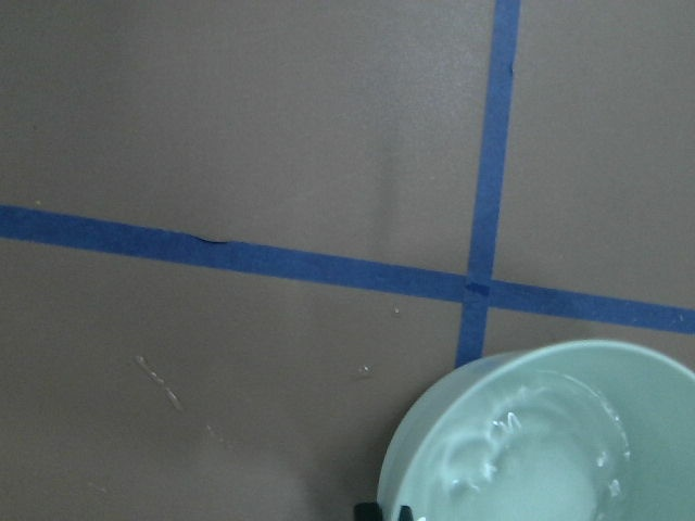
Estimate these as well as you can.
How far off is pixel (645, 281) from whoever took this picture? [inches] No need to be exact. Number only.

8

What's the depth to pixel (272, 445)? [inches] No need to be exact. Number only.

7

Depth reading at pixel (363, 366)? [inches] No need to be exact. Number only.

7

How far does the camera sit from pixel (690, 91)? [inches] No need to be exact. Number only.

8

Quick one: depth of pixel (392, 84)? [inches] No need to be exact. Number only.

7

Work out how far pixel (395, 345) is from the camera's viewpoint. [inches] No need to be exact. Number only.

7

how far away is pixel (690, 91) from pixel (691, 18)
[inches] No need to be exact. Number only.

1

